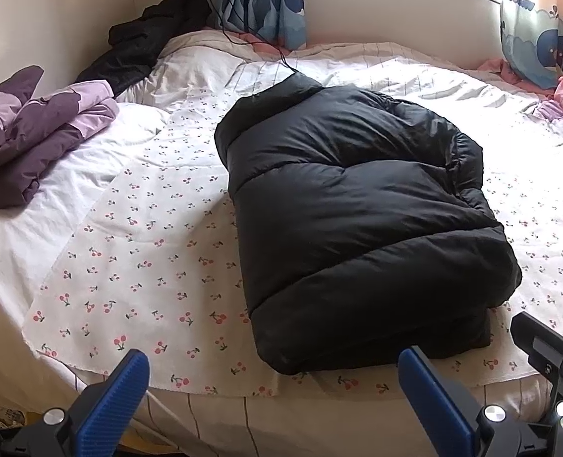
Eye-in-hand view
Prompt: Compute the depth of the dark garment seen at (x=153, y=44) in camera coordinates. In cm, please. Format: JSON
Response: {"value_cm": 76.2}

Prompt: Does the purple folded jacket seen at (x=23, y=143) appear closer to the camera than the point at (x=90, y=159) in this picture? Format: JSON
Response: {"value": true}

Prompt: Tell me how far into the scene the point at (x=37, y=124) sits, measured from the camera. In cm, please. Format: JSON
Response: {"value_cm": 33.5}

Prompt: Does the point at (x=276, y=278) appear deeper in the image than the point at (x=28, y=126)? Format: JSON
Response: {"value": false}

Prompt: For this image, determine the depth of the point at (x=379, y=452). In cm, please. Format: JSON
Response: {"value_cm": 21.7}

